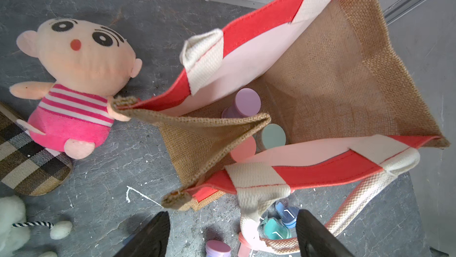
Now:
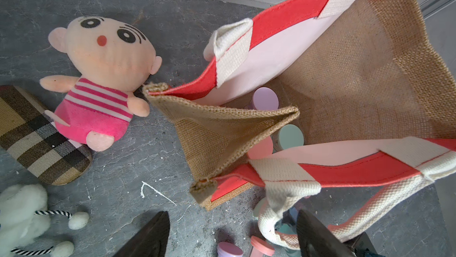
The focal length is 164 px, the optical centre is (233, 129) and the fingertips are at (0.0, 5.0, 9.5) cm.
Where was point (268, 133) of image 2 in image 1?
[243, 138]
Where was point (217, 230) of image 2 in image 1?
[205, 229]
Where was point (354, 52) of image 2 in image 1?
[329, 54]
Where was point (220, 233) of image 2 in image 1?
[208, 232]
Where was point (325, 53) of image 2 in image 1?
[303, 54]
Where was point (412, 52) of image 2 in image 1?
[378, 55]
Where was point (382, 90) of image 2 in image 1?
[355, 90]
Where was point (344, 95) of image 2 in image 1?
[322, 94]
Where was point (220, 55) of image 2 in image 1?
[190, 66]
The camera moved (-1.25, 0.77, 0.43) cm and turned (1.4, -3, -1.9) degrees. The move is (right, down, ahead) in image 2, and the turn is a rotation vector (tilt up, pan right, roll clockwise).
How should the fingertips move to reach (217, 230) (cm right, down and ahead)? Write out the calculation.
Match in image 1: (205, 229)
Lens distortion: small
With the camera's turn undone = (205, 229) rotated by (-1.4, 3, 1.9) degrees = (210, 233)
Parallax in x = 210 - 217 = -7 px, too small to triangulate
Depth: about 29.6 cm
Right of the camera: about -2.8 cm
Down from the camera: about 17.1 cm
From the fingertips = (right, down, depth) - fingertips = (-2.8, 17.1, 29.6) - (0.0, 5.0, 9.5) = (-2.8, 12.1, 20.1) cm
Between the fingers? no
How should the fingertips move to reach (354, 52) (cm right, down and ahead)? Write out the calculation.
Match in image 1: (329, 54)
Lens distortion: small
With the camera's turn undone = (329, 54) rotated by (-1.4, 3, 1.9) degrees = (342, 60)
Parallax in x = 342 - 354 = -12 px
Pixels from centre = 342 - 233 = 109 px
Depth = (focal length * move right - pixels from centre * move ahead) / parallax = (164 * (-1.25) - 109 * 0.43) / (-12) = (-205 - 46.87) / (-12) = -251.87 / (-12) = 21.0 cm
Right of the camera: about 15.5 cm
Down from the camera: about -9.2 cm
From the fingertips = (right, down, depth) - fingertips = (15.5, -9.2, 21.0) - (0.0, 5.0, 9.5) = (15.5, -14.2, 11.5) cm
Between the fingers? no
